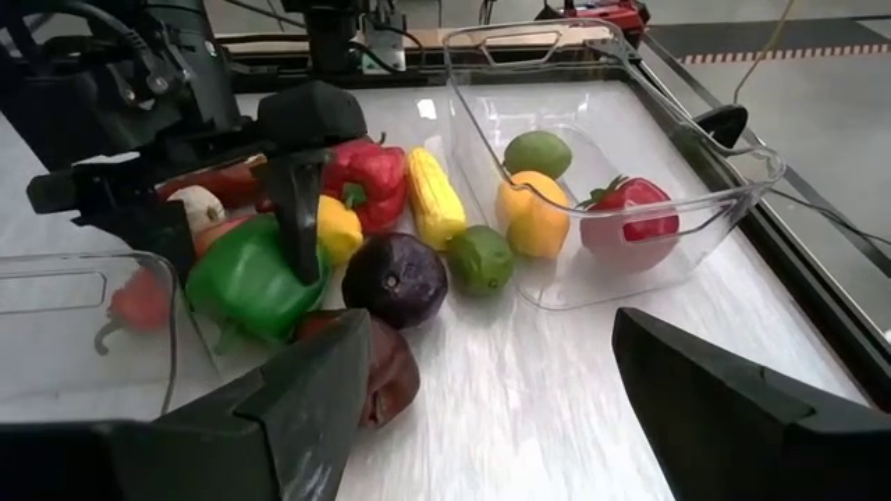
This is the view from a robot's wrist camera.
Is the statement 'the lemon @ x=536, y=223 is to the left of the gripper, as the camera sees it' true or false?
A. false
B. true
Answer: A
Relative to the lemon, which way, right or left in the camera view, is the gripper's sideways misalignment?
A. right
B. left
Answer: B
